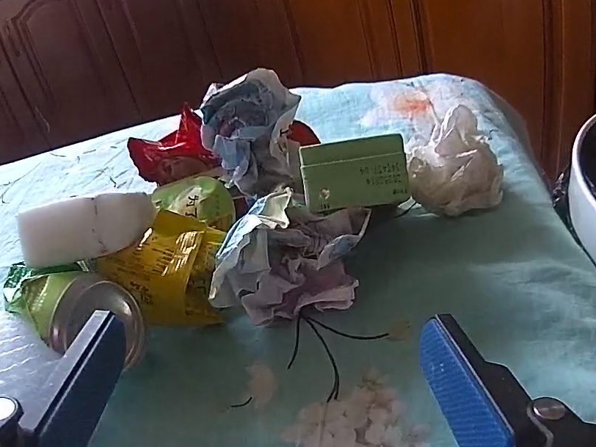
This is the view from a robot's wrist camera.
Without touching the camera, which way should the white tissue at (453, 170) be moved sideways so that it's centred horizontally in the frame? Left.
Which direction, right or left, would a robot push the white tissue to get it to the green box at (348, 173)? Left.
